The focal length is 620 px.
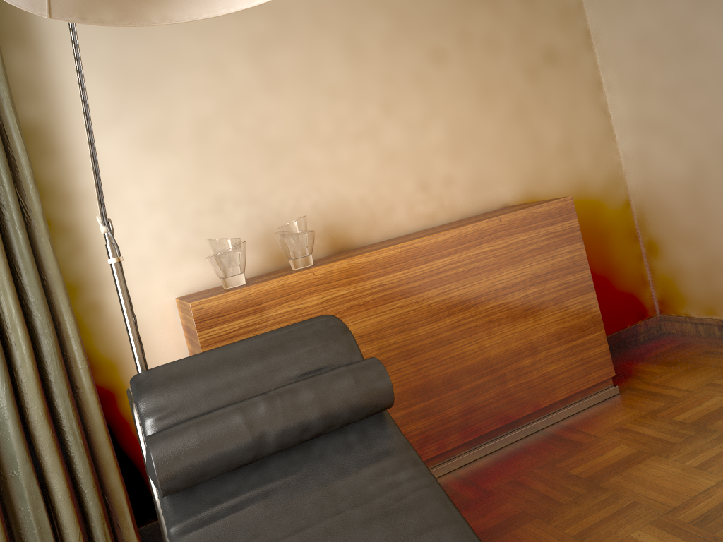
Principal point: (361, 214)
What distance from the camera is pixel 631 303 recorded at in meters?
3.38

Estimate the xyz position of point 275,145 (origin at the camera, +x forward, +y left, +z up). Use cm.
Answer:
(268, 37, 30)

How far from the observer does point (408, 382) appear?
7.69ft

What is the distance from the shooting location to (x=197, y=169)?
2.54 metres

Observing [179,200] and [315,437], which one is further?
[179,200]

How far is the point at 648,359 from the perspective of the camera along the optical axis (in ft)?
10.1

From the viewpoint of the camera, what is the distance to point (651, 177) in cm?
329

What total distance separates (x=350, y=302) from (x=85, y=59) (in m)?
1.39

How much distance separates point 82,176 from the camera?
7.79 feet

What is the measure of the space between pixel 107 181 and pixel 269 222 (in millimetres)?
655

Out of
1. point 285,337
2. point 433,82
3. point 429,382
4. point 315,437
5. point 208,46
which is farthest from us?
point 433,82

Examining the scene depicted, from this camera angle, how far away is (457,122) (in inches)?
120

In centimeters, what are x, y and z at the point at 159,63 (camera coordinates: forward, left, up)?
(252, 81, 61)

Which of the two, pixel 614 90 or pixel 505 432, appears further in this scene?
pixel 614 90

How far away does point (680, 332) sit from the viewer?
334 cm

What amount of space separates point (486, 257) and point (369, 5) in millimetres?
1302

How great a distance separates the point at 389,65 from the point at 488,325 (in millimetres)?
1278

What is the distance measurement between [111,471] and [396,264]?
121cm

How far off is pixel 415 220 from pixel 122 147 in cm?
131

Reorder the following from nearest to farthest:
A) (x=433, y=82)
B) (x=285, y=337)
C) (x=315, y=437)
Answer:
(x=315, y=437) → (x=285, y=337) → (x=433, y=82)

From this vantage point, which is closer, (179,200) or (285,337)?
(285,337)

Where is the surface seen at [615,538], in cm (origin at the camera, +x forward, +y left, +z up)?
(174, -71, -90)

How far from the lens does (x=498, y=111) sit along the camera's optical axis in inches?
124
